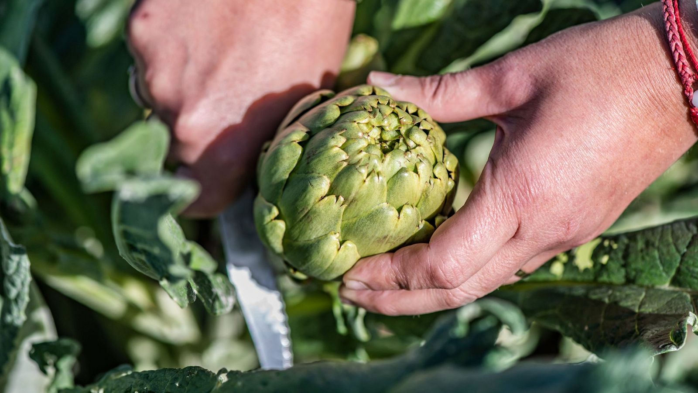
| the green artichoke located at (x=352, y=180) real width (inches) | 3 |
| the green artichoke located at (x=352, y=180)/the knife located at (x=255, y=285) closer to camera | green artichoke |
